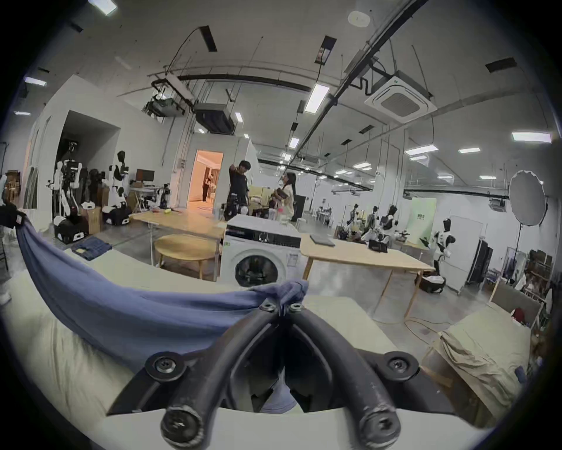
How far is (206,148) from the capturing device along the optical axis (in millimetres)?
5493

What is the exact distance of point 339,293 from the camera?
7.294 ft

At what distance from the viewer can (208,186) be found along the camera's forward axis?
6.380 meters

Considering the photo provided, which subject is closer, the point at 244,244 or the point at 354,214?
the point at 244,244

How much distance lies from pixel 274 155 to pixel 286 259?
8196mm

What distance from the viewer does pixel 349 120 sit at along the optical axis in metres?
6.017

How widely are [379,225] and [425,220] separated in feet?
4.515

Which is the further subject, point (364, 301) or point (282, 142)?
point (282, 142)

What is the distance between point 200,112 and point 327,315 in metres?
5.688

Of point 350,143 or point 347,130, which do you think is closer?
point 347,130

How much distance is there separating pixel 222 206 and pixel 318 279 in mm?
1958

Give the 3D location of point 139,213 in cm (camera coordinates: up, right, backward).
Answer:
(11.0, -137.6, -123.7)

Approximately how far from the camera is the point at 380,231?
3795 millimetres

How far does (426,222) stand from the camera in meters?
3.289

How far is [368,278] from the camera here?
2.916m

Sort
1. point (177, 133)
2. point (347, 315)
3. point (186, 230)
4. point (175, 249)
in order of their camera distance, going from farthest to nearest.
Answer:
point (177, 133) > point (175, 249) > point (186, 230) > point (347, 315)

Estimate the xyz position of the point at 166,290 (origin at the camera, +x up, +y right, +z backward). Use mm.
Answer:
(-324, -561, -655)

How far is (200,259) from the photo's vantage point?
1.384m

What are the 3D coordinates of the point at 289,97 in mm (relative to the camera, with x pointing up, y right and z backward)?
(5059, 360, -5348)

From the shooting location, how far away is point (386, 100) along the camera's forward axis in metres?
1.981

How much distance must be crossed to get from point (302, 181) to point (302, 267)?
7.148 meters

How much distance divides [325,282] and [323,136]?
8.539m

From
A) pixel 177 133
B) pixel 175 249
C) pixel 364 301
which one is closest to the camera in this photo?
pixel 175 249
